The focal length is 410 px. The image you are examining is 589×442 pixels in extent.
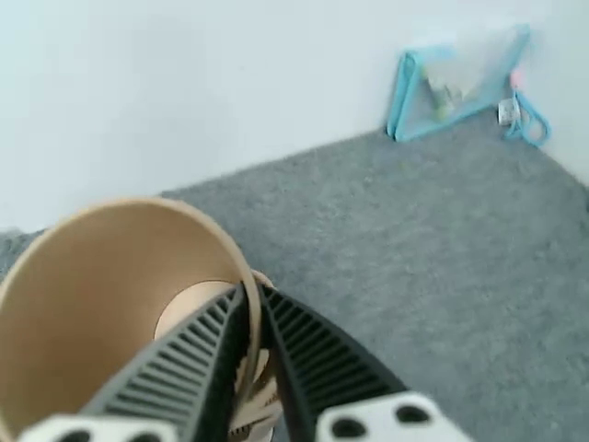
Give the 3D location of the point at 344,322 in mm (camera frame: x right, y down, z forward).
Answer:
(50, 97, 400)

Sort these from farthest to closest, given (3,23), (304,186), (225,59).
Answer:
1. (304,186)
2. (225,59)
3. (3,23)

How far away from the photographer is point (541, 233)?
1.668 ft

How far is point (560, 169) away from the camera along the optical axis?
0.587 m

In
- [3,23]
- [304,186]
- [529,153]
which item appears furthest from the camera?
[529,153]

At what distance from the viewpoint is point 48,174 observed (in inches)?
16.12

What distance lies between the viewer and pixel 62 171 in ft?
1.360

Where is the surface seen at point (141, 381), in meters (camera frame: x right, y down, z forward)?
(-0.031, 0.033, 0.085)

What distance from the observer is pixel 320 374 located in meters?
0.089

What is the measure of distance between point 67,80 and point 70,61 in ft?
0.060

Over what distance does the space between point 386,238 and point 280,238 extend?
121 mm

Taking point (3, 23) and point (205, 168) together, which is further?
point (205, 168)

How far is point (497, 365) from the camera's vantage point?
1.305 ft

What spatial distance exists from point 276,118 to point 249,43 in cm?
11.0

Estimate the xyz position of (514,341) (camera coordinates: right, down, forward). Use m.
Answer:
(0.222, 0.119, 0.416)

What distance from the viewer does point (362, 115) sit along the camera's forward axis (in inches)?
22.78

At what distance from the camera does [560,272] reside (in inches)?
18.84

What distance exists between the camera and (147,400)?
3.18 inches

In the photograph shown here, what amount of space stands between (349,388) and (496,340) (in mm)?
389

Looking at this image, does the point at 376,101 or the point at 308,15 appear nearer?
the point at 308,15

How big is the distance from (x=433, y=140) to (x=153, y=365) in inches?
22.18

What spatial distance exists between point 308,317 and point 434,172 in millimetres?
482

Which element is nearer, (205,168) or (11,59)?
(11,59)
